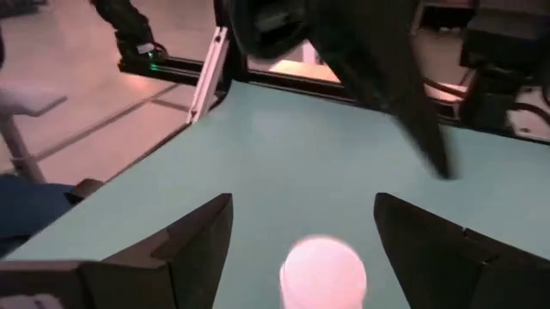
In camera coordinates, pixel (453, 120) has a depth of 36.5 centimetres.
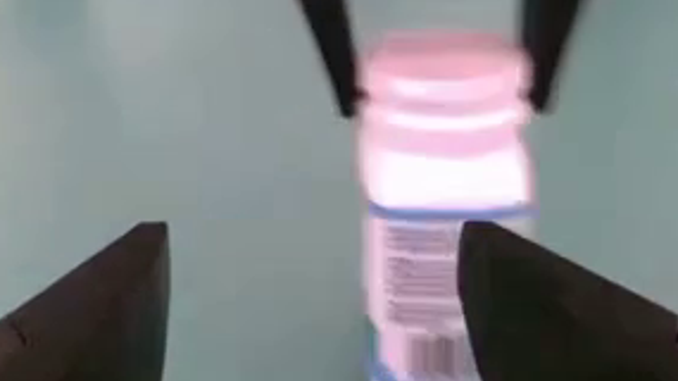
In camera coordinates, pixel (660, 146) has a depth of 30.4 centimetres.
